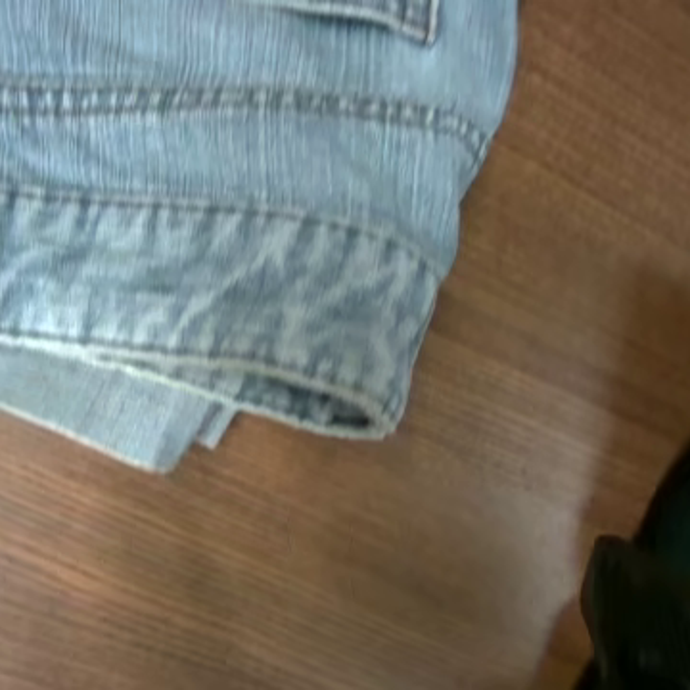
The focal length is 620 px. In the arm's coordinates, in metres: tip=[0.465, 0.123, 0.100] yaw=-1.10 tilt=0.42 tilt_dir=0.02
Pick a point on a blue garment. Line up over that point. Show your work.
Blue garment: pixel (127, 188)
Spot straight below the gripper: (225, 433)
Gap right in the image ≈ -0.026 m
Gap up in the image ≈ 0.067 m
Image right, in the arm's axes = (cos(yaw), sin(yaw)) = (cos(-1.10), sin(-1.10)) = (0.454, -0.891)
Image up, in the arm's axes = (-sin(yaw), cos(yaw)) = (0.891, 0.454)
Move = gap right × image right + gap up × image up = -0.026 × (0.454, -0.891) + 0.067 × (0.891, 0.454) = (0.048, 0.054) m
Goal = tip + move = (0.465, 0.123) + (0.048, 0.054) = (0.513, 0.177) m
Length of the move = √(0.048² + 0.054²) = 0.072 m
Lined up already (within 0.02 m)? 0.072 ≥ 0.02, so no
